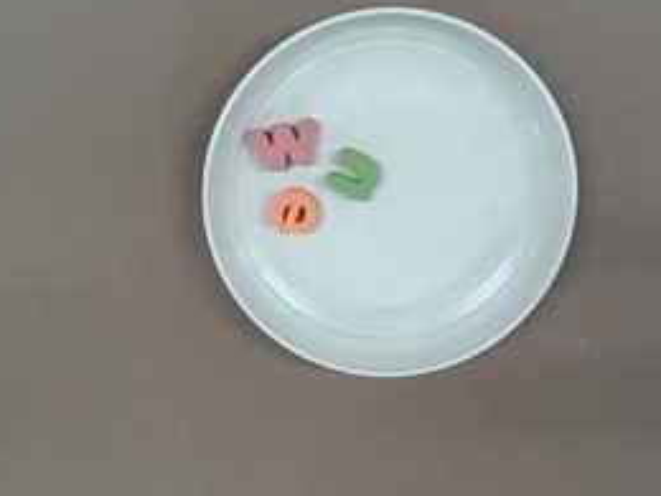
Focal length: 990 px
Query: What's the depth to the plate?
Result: ~55.1 centimeters
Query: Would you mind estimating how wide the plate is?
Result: ~19.8 centimeters
